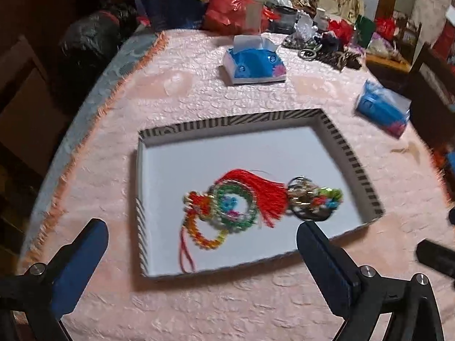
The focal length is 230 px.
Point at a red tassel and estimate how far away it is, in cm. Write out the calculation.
Pixel: (271, 195)
Edge pixels: (232, 170), (284, 212)
Apparent size = sqrt((284 - 232)^2 + (212 - 170)^2) = 67 px
Physical size: about 9.6 cm
Distance from the camera = focal length * physical size / apparent size = 230 * 9.6 / 67 = 33.0 cm
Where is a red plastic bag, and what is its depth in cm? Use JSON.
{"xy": [226, 9], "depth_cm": 62.2}
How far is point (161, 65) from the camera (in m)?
0.553
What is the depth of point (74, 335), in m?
0.190
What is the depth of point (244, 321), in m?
0.211
